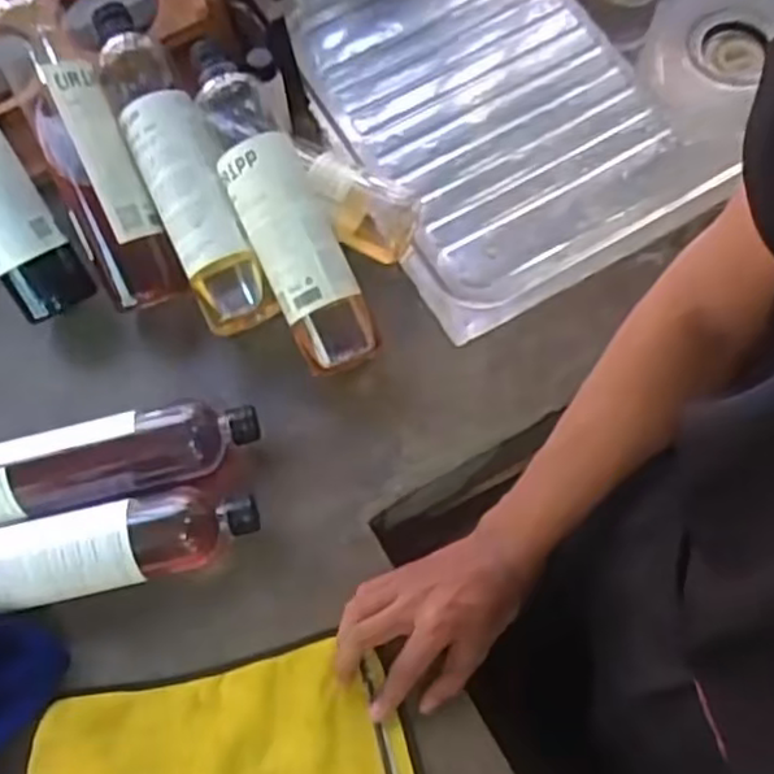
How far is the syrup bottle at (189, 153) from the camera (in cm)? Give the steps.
Edge pixels: (111, 2), (247, 330)
Real size ≈ 29.5 cm
Size in the image = sqrt((247 - 111)^2 + (330 - 2)^2) = 355 px
Focal length ≈ 800 px
Distance = focal length * real size / size in the image = 800 * 29.5 / 355 = 66.5 cm
